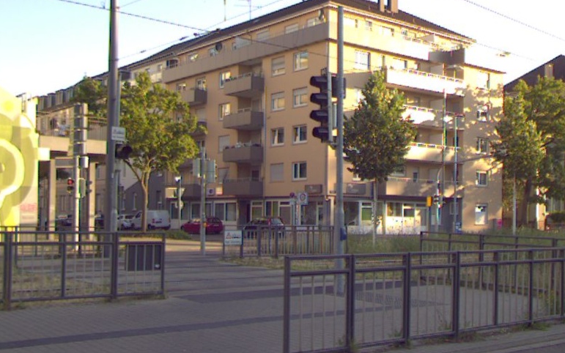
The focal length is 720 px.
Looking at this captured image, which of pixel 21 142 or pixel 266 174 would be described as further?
pixel 266 174

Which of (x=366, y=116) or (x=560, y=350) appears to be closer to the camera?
(x=560, y=350)

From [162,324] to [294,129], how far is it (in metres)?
49.4

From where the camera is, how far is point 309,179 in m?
54.7

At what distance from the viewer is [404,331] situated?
25.5 ft

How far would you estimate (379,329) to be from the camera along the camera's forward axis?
8.31 m

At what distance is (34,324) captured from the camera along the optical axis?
7781 millimetres

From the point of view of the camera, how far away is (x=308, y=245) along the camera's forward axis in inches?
853

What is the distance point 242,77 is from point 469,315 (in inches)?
2041

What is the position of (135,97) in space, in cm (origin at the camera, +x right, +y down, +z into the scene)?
(-865, -444, 4293)

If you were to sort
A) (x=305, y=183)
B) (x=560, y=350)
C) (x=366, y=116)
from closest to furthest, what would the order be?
1. (x=560, y=350)
2. (x=366, y=116)
3. (x=305, y=183)

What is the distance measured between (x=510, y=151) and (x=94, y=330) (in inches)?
1078

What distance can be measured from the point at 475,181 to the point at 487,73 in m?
9.40

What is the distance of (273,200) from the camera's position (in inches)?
2094

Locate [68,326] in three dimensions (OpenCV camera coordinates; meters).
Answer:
(-2.31, 1.56, 7.79)

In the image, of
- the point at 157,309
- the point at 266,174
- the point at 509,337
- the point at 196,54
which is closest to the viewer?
the point at 509,337

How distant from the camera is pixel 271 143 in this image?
5860cm

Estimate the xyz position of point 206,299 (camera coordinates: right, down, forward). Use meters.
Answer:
(-1.07, 1.67, 10.08)

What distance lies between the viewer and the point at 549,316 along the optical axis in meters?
9.39

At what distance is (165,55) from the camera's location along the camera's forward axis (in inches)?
2966

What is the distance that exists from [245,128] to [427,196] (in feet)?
64.1

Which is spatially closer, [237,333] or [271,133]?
[237,333]

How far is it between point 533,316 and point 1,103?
32.1 metres
